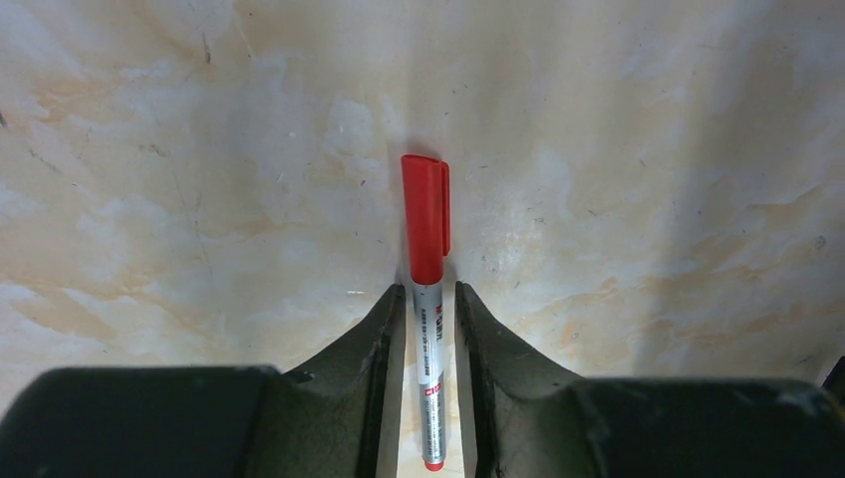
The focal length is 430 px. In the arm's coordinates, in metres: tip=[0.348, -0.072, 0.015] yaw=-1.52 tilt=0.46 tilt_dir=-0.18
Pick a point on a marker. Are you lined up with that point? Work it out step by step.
Marker: pixel (423, 169)
Going straight down, the gripper lands at: (429, 294)
Error right in the image ≈ -0.002 m
Error up in the image ≈ 0.046 m
Image right, in the arm's axes = (cos(yaw), sin(yaw)) = (cos(-1.52), sin(-1.52)) = (0.051, -0.999)
Image up, in the arm's axes = (-sin(yaw), cos(yaw)) = (0.999, 0.051)
Move = error right × image right + error up × image up = -0.002 × (0.051, -0.999) + 0.046 × (0.999, 0.051) = (0.046, 0.004) m
Target = tip + move = (0.348, -0.072) + (0.046, 0.004) = (0.394, -0.068) m
Length of the move = √(0.046² + 0.004²) = 0.046 m
Lined up (within 0.02 m)? 0.046 ≥ 0.02, so no
